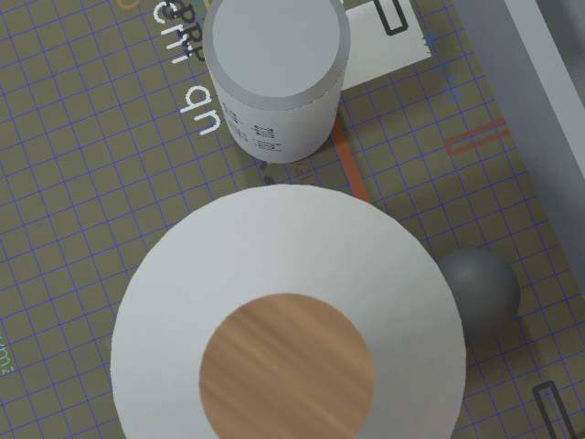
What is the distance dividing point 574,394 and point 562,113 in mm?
142

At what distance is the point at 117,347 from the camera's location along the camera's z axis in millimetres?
250

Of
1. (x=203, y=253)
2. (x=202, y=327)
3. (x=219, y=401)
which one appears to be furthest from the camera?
(x=203, y=253)

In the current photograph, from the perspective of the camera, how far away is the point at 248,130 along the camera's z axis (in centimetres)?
41.8

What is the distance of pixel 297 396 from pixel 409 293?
6.4 cm

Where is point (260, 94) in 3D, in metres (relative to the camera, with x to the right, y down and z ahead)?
(-0.011, -0.044, 0.360)

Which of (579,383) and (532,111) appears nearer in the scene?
(532,111)

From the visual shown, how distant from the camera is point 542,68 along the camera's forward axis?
1.381 feet

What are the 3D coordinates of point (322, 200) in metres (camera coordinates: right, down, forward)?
(0.007, -0.005, 0.250)

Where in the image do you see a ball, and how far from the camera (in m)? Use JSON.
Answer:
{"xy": [482, 292], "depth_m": 0.444}

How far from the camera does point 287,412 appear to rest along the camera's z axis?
175mm

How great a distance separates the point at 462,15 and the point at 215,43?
0.173m

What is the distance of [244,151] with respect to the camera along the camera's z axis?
1.619 feet

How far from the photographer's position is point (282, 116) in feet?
1.227

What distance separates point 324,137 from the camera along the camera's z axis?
18.74 inches

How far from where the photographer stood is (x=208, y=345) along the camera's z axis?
0.176 metres

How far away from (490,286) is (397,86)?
112 mm

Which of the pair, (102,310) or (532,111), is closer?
(532,111)
